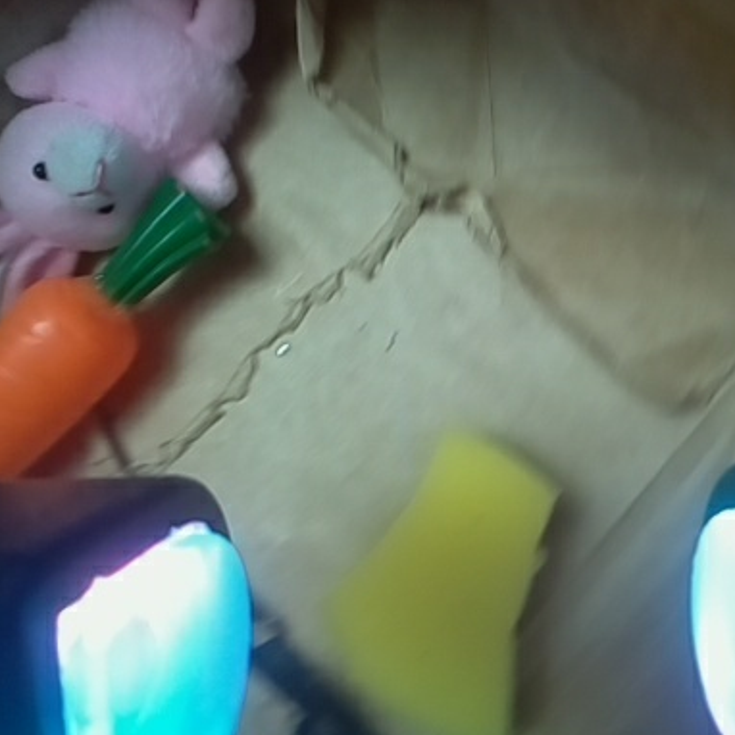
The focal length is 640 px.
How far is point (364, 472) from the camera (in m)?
0.151
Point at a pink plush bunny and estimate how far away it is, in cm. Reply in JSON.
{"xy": [141, 91], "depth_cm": 14.4}
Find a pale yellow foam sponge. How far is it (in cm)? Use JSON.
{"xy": [424, 616], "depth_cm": 14.0}
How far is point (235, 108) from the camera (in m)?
0.160
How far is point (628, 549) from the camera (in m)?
0.139
